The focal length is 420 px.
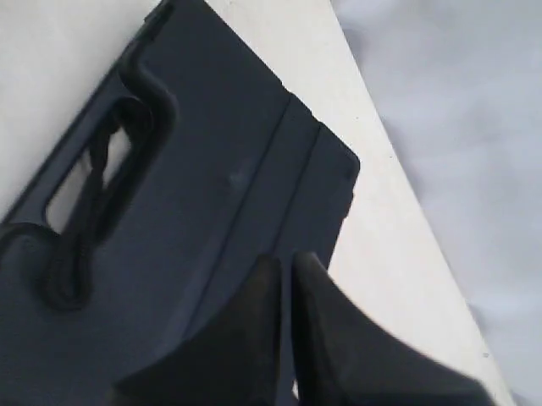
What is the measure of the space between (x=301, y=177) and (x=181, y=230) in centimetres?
11.2

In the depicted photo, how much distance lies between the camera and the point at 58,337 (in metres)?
0.213

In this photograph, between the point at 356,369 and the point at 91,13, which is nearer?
the point at 356,369

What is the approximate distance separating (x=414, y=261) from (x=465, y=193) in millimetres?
104

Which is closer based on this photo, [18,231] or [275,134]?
[18,231]

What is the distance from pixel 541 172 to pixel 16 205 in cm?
47.0

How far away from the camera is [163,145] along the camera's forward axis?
26.2cm

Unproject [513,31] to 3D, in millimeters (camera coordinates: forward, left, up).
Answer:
(394, -228, 145)

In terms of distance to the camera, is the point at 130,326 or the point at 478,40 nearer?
the point at 130,326

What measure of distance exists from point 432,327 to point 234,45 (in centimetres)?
42.3

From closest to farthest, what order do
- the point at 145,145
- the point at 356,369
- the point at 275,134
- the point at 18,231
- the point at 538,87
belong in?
the point at 356,369
the point at 18,231
the point at 145,145
the point at 275,134
the point at 538,87

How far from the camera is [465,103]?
0.454m

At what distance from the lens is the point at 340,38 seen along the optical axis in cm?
50.3

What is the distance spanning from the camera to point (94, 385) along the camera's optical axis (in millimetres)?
219

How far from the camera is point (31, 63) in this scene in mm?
272

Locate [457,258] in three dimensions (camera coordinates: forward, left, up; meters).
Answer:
(0.551, -0.245, -0.094)

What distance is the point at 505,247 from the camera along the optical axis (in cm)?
50.2

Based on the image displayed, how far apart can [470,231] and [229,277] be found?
1.209 feet

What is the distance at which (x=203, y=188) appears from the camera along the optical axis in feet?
0.899

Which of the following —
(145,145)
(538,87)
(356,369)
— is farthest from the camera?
(538,87)

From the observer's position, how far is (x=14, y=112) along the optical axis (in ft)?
0.859

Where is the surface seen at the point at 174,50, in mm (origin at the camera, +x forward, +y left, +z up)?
(273, 62, 89)

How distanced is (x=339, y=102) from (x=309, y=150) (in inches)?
6.27
